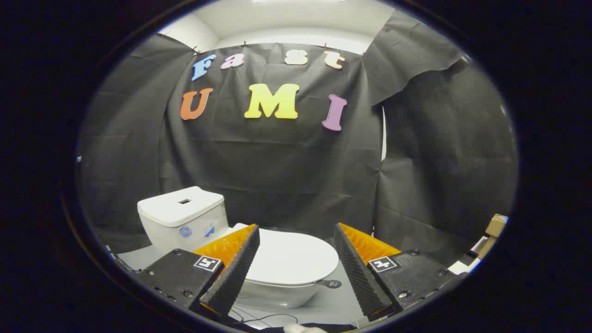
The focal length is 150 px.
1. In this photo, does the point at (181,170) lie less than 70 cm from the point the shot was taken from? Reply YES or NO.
NO
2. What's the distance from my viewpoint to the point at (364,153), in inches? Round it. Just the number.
39
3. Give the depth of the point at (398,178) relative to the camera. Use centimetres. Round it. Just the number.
79
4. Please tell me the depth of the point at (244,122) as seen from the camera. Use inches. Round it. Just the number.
39
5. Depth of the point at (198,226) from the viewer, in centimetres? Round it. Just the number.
39
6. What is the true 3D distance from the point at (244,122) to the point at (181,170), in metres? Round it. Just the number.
0.78
